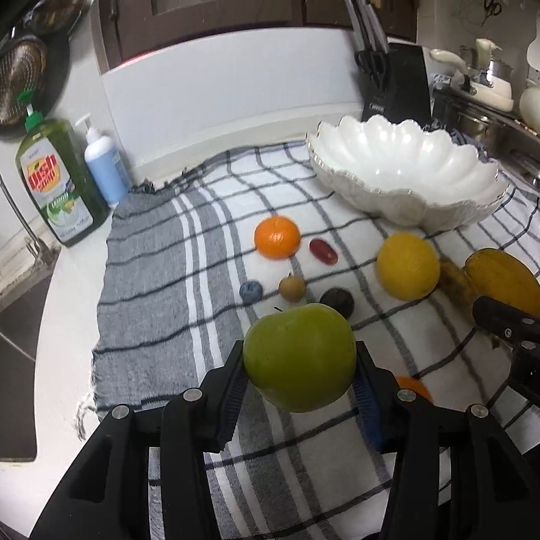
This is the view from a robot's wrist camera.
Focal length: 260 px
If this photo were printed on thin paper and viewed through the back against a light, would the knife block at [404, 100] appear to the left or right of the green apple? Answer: left
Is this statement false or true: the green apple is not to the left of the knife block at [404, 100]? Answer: false
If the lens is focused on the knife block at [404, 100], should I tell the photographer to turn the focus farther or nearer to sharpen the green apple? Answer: nearer
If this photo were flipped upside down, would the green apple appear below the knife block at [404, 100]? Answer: no
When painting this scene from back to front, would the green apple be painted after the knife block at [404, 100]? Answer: yes
